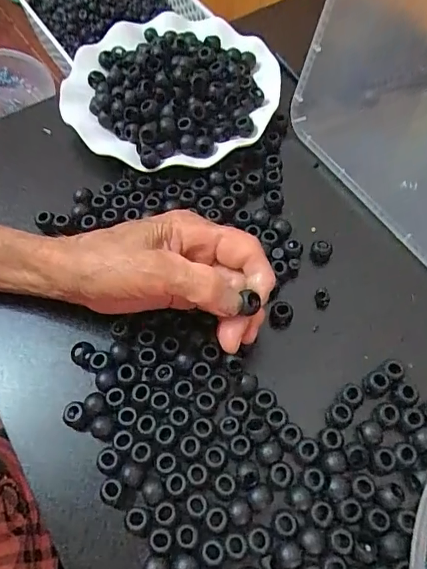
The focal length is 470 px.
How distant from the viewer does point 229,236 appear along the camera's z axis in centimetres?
27.5

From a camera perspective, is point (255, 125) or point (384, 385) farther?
point (255, 125)

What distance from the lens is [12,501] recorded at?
1.257ft

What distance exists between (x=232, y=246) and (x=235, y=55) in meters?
0.230

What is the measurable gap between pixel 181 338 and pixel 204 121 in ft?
0.582

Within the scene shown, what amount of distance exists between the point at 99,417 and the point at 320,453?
13.5 centimetres

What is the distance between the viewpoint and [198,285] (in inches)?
10.11

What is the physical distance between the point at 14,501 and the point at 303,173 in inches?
14.05

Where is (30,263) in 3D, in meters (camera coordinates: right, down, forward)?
(-0.112, -0.013, 0.290)

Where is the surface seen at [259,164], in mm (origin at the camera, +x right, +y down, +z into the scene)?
(37, -97, 383)

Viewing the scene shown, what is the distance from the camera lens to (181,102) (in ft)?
1.306

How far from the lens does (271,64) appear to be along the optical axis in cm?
42.0

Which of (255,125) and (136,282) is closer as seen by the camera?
(136,282)

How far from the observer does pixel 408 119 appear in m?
0.432

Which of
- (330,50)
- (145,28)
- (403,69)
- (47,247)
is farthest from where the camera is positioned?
(145,28)

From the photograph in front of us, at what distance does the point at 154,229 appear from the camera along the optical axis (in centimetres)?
27.5

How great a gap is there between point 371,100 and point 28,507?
1.482 feet

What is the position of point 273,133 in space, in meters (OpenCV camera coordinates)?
(0.049, -0.125, 0.392)

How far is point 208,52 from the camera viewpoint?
1.337 ft

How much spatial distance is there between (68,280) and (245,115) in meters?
0.206

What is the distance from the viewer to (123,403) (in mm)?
299

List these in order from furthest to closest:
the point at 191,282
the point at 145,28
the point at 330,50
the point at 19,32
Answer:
the point at 19,32, the point at 145,28, the point at 330,50, the point at 191,282

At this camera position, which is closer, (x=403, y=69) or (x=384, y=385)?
(x=384, y=385)
